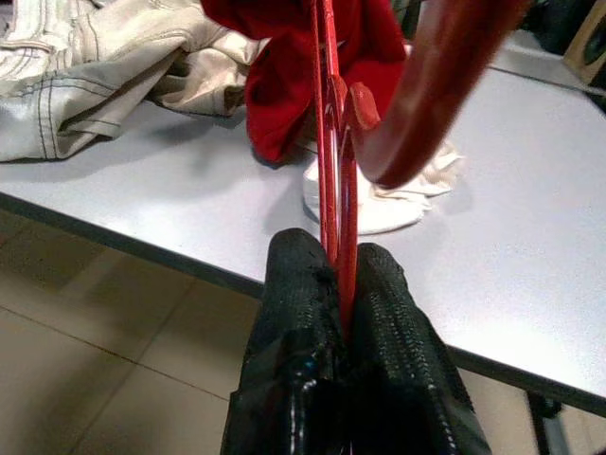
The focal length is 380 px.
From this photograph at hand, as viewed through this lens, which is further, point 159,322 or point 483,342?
point 159,322

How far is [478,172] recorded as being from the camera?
0.371 m

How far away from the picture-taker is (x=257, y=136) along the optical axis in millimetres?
300

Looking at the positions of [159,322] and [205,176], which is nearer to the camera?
[205,176]

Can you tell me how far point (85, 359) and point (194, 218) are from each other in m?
0.799

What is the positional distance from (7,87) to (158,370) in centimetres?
74.9

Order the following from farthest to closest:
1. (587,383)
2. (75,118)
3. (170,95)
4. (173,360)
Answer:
(173,360), (170,95), (75,118), (587,383)

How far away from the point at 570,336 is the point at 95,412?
892 mm

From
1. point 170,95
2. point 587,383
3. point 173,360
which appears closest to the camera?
point 587,383

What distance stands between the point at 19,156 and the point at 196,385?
0.718 metres

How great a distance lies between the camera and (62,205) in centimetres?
24.8

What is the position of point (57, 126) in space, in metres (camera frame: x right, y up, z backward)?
(-0.180, 0.071, -0.273)

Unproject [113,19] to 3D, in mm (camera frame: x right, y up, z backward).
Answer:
(-200, 214, -393)

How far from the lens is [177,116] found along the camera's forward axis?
357 millimetres

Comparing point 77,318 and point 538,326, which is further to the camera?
point 77,318

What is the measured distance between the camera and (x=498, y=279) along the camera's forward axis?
26.2 cm

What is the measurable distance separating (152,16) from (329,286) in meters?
0.437

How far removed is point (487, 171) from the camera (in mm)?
375

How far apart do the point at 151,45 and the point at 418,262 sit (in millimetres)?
286

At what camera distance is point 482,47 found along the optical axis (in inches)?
1.82

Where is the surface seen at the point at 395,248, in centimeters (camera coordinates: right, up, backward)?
(6.4, -1.8, -26.4)

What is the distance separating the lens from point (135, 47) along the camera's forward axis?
321 mm

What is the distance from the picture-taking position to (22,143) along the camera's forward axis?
10.20 inches
